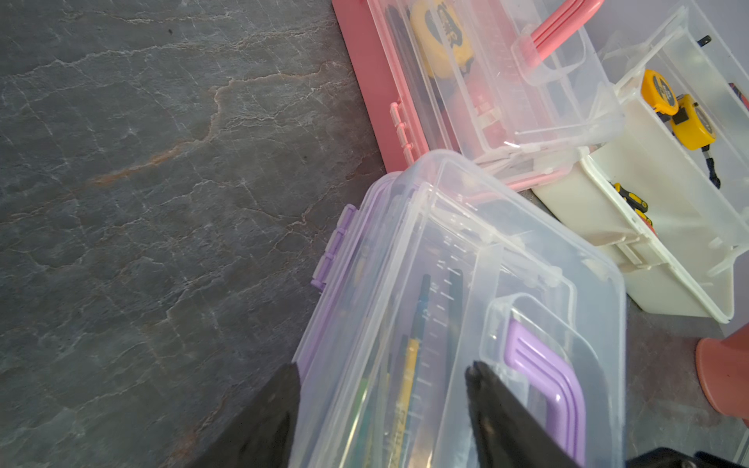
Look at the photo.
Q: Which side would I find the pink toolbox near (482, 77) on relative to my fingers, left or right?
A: right
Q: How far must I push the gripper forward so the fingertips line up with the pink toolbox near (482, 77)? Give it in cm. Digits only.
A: 12.7
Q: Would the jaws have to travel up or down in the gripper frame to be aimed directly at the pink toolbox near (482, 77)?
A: up
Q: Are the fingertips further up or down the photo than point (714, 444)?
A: up
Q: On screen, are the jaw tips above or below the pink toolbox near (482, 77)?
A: below
